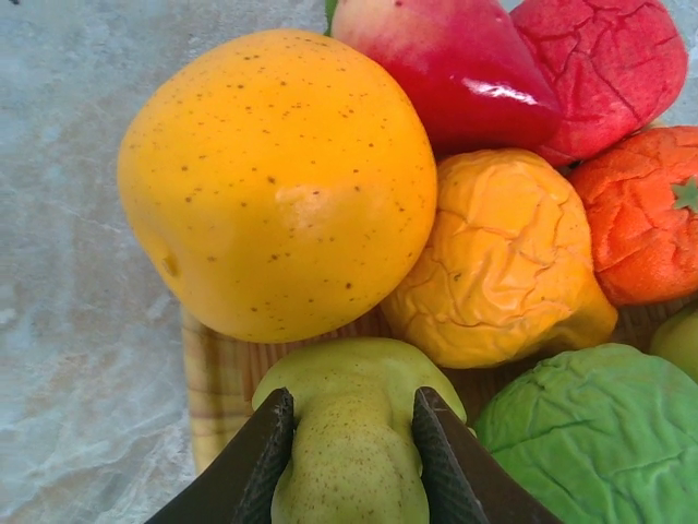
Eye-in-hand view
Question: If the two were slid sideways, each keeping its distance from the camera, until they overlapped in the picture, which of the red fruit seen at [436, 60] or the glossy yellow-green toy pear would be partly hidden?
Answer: The red fruit.

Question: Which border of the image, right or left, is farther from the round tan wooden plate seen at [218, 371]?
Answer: Right.

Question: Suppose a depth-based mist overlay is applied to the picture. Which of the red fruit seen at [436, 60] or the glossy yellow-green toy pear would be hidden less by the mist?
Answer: The glossy yellow-green toy pear.

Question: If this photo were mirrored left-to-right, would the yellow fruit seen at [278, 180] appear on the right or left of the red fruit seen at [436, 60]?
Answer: Right.

